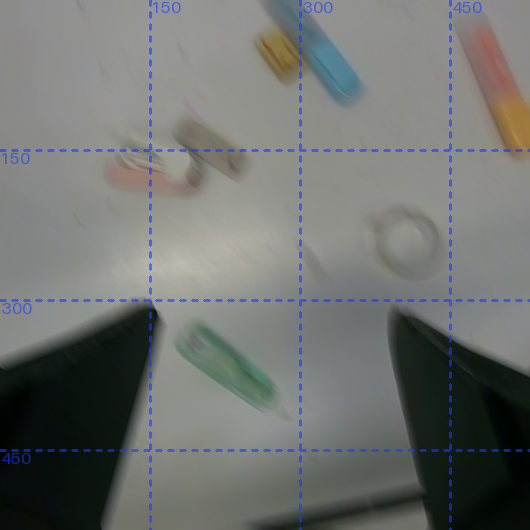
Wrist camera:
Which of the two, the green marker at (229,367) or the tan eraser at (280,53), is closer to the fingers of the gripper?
The nearer one: the green marker.
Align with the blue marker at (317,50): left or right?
Right.
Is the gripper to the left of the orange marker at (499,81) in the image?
yes
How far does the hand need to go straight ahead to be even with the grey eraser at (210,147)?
Close to 19.9 cm.
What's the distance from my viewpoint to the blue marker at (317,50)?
I'd estimate 32.7 cm.
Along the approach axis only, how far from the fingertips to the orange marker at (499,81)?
About 24.2 cm along the axis.
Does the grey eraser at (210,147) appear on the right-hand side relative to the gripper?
no
